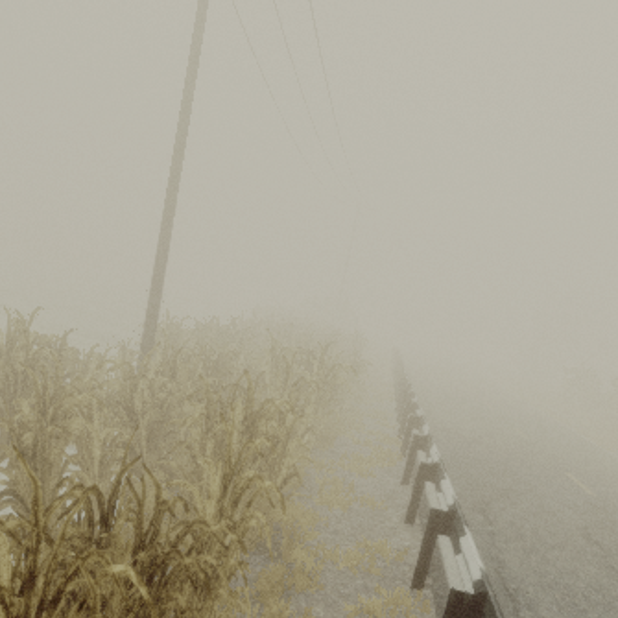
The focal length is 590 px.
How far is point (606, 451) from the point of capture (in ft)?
65.6

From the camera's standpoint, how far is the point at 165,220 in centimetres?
1376

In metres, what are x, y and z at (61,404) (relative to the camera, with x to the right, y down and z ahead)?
(-2.55, 1.03, 6.27)

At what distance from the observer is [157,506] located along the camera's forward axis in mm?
3299

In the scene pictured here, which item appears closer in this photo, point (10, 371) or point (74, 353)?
point (10, 371)

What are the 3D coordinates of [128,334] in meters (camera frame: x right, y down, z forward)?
(-6.99, 1.13, 23.60)

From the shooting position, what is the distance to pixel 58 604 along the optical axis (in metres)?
2.38

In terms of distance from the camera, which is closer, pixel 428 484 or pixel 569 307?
pixel 428 484

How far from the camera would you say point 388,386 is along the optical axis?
79.3 ft

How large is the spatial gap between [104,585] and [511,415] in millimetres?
21655

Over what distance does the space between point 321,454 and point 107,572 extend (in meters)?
9.01

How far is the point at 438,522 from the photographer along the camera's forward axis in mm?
6170

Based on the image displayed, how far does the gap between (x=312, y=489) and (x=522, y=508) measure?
3.72m

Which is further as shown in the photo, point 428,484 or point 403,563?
point 428,484

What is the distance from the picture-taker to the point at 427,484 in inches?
398

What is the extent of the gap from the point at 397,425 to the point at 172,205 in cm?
810

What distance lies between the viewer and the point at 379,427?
15.2 metres

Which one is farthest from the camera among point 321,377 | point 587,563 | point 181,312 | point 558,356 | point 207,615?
point 558,356

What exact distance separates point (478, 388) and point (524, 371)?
29668 mm

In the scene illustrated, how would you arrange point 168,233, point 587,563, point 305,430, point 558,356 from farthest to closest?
point 558,356 → point 168,233 → point 305,430 → point 587,563
